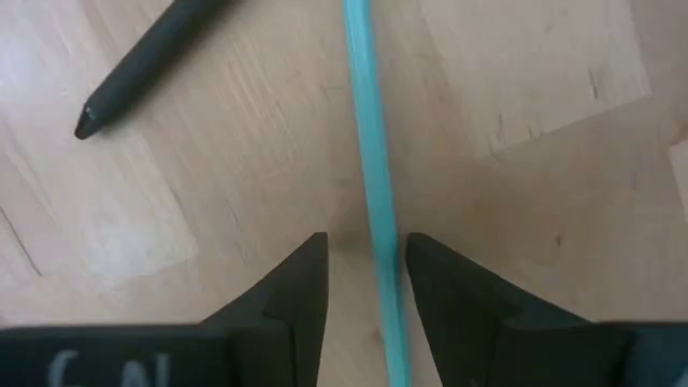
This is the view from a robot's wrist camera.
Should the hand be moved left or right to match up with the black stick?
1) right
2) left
2
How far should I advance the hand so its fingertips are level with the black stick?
0.006 metres
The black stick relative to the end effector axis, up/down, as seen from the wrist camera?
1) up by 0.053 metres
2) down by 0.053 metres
1
